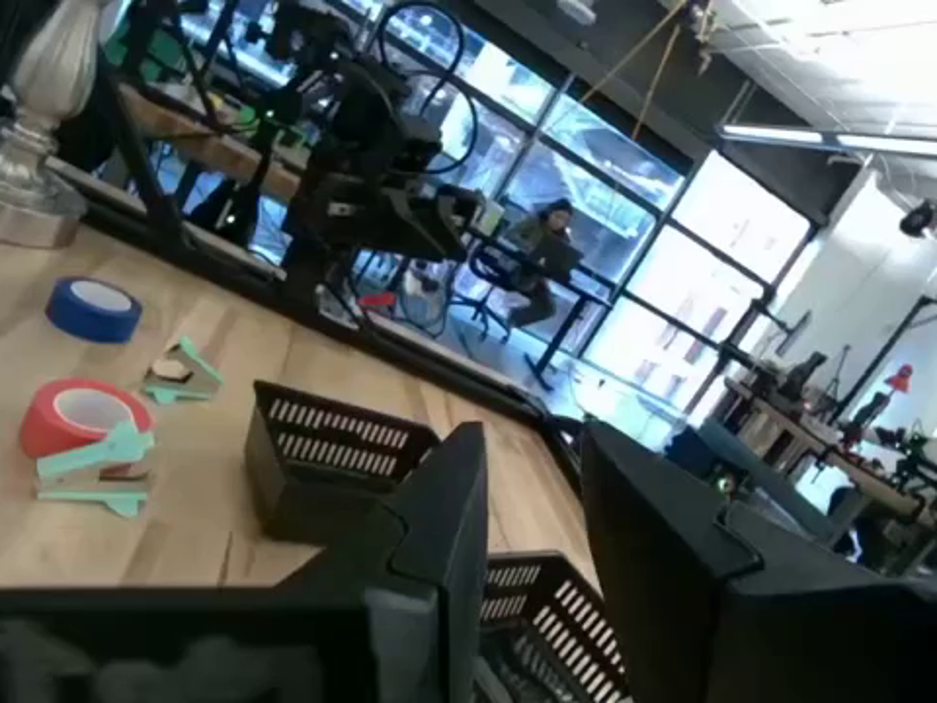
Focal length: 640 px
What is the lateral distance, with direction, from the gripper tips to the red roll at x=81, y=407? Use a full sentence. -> The left-right offset of the red roll at x=81, y=407 with respect to the end effector is 0.247 m left.
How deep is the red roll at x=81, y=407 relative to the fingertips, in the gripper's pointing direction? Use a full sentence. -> Projected onto the approach axis, the distance from the fingertips to the red roll at x=81, y=407 comes to 0.235 m.
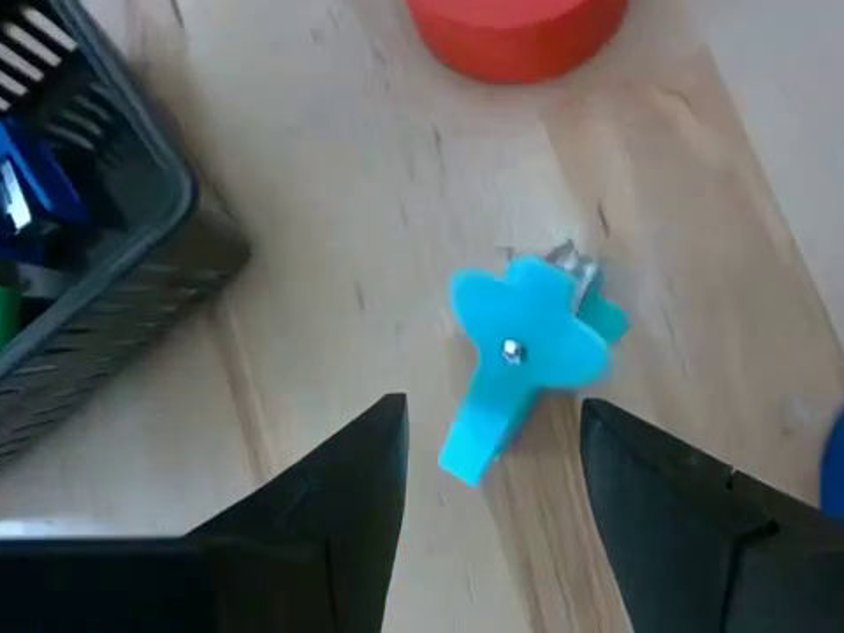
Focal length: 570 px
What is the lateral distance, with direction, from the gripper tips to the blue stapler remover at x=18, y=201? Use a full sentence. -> The left-right offset of the blue stapler remover at x=18, y=201 with respect to the end effector is 0.128 m left.
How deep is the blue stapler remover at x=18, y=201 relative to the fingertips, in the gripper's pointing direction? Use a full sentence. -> Projected onto the approach axis, the distance from the fingertips to the blue stapler remover at x=18, y=201 comes to 0.061 m.
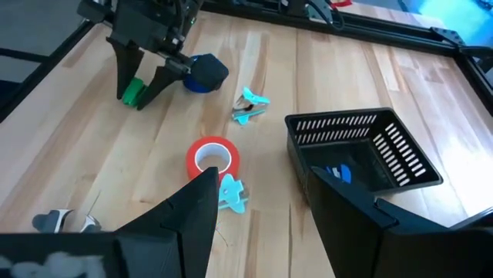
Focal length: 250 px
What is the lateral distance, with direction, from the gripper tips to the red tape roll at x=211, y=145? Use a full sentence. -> The left-right offset of the red tape roll at x=211, y=145 with respect to the end effector is 0.051 m left.
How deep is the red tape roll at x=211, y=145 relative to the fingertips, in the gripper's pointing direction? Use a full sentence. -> Projected onto the approach axis, the distance from the fingertips to the red tape roll at x=211, y=145 comes to 0.179 m.
